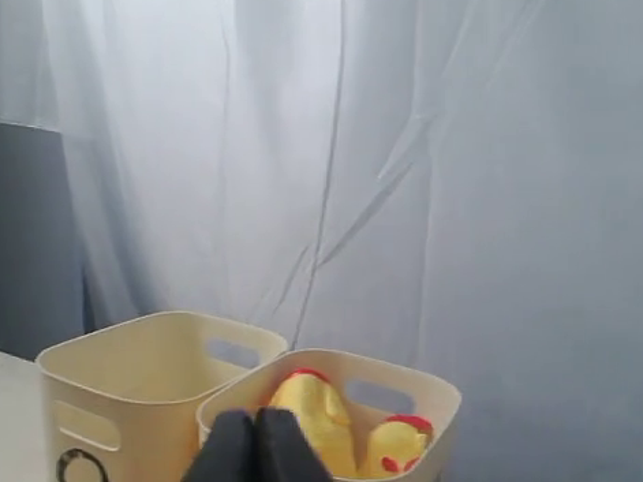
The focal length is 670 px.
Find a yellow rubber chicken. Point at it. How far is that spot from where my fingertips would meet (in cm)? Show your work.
Where the fingertips would meet: pixel (251, 456), depth ≈ 12.0 cm
Yellow rubber chicken: pixel (306, 392), depth ≈ 63.5 cm
Forward = object depth − fingertip depth = 63.5 − 12.0 = 51.5 cm
Right of the fingertips ≈ 5.0 cm
Down from the fingertips ≈ 7.6 cm
Total distance = √(forward² + right² + down²) = √(51.5² + 5.0² + 7.6²) = 52.3 cm
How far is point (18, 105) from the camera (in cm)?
112.5
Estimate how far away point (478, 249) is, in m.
0.759
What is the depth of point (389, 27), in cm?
75.8
